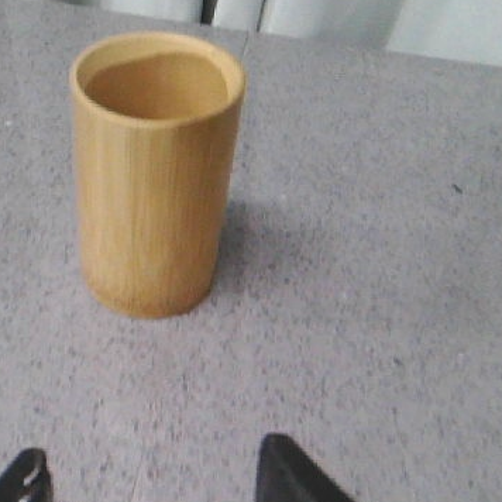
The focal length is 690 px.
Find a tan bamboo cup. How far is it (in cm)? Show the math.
Location: (158, 98)
Opposite edges: (157, 33), (157, 316)
Apparent span = 316 − 33 = 283 px
True span ≈ 14.5 cm
Distance from the camera = focal length × true span ÷ apparent span = 690 × 14.5 ÷ 283 = 35.4 cm
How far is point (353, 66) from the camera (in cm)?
58.4
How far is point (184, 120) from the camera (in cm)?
29.6
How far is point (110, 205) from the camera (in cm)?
32.4
